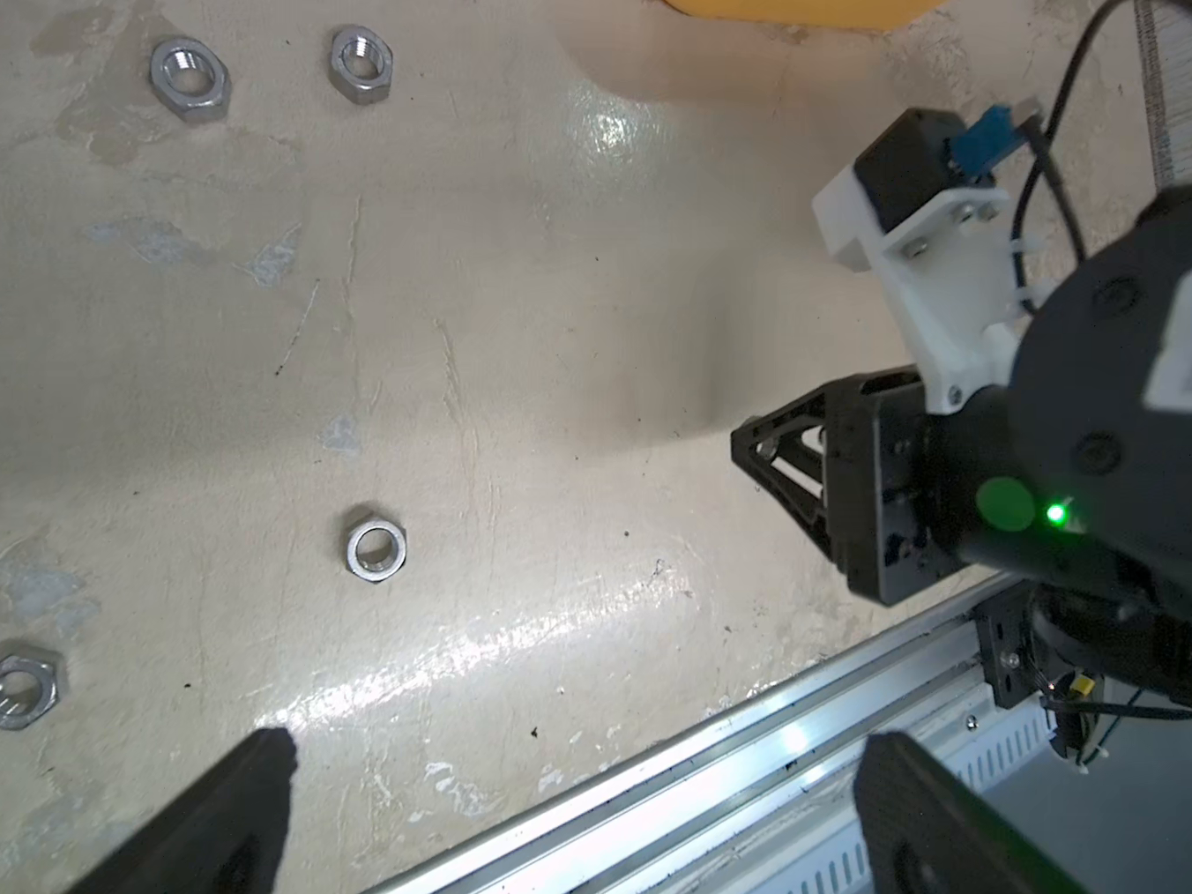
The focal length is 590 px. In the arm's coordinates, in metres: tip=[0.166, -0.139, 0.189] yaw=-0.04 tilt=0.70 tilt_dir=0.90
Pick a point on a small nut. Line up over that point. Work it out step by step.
Small nut: pixel (15, 694)
Spot straight below the gripper: (404, 582)
Error right in the image ≈ -0.125 m
Error up in the image ≈ -0.026 m
Image right, in the arm's axes = (cos(yaw), sin(yaw)) = (cos(-0.04), sin(-0.04)) = (0.999, -0.040)
Image up, in the arm's axes = (-sin(yaw), cos(yaw)) = (0.040, 0.999)
Move = error right · image right + error up · image up = -0.125 · (0.999, -0.040) + (-0.026) · (0.040, 0.999) = (-0.126, -0.021) m
Target = tip + move = (0.166, -0.139) + (-0.126, -0.021) = (0.040, -0.160) m
Distance to move = √((-0.126)² + (-0.021)²) = 0.128 m
Lined up before moving (within 0.02 m)? 0.128 ≥ 0.02, so no
